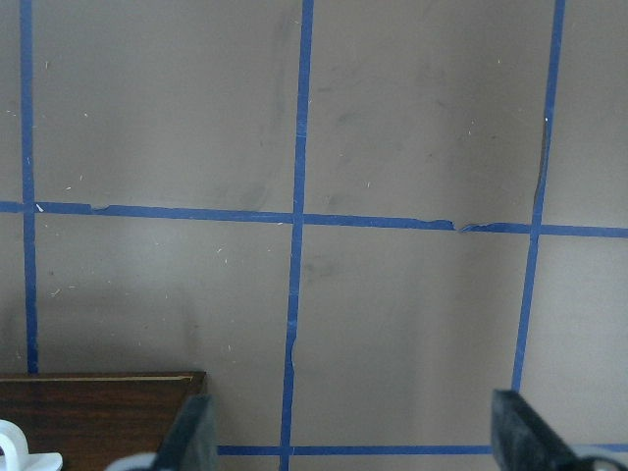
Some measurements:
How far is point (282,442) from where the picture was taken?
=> About 464 mm from the camera.
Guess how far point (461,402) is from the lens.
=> Maybe 474 mm.
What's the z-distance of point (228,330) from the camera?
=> Point (228,330) sits about 442 mm away.
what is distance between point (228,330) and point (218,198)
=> Somewhere around 128 mm.
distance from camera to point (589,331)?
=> About 474 mm.
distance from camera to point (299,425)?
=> Maybe 463 mm.
